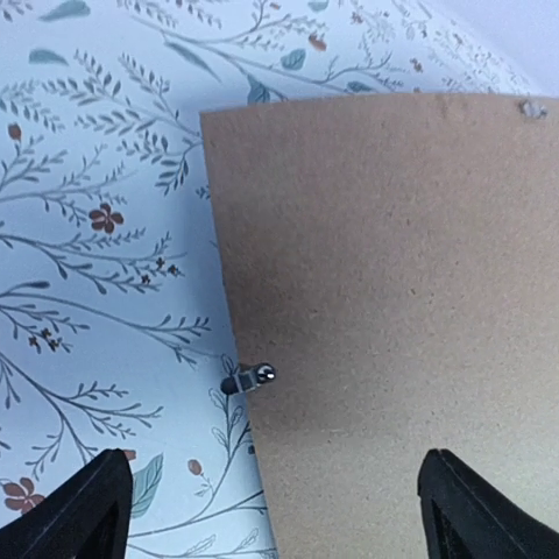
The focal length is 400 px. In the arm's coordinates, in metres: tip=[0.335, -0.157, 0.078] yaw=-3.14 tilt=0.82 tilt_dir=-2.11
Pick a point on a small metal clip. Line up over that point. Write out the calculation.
Small metal clip: pixel (250, 377)
Where the gripper would land: (189, 430)
Gap right in the picture ≈ 0.024 m
Gap up in the picture ≈ 0.024 m
Picture right, in the arm's axes = (cos(yaw), sin(yaw)) = (cos(-3.14), sin(-3.14)) = (-1.000, -0.002)
Picture up, in the arm's axes = (-sin(yaw), cos(yaw)) = (0.002, -1.000)
Move = gap right × picture right + gap up × picture up = 0.024 × (-1.000, -0.002) + 0.024 × (0.002, -1.000) = (-0.024, -0.024) m
New position = tip + move = (0.335, -0.157) + (-0.024, -0.024) = (0.311, -0.181) m
Length of the move = √((-0.024)² + (-0.024)²) = 0.034 m
Lined up before moving (within 0.02 m)? 0.034 ≥ 0.02, so no
